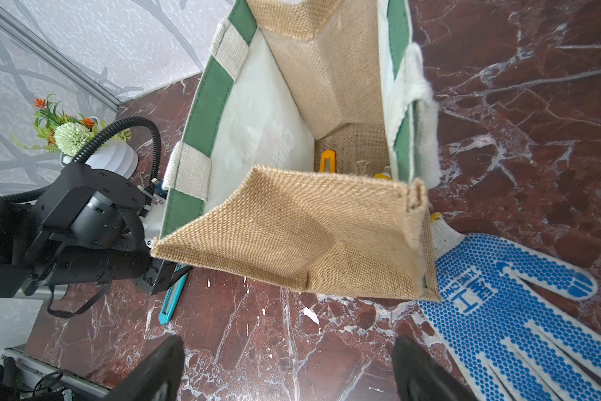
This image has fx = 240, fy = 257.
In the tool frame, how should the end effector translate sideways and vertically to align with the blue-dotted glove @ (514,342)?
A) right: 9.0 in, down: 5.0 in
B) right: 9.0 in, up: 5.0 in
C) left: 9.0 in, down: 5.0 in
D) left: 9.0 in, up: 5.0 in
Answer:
A
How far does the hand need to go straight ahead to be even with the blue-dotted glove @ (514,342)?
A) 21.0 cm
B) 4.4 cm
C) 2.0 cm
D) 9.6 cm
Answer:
D
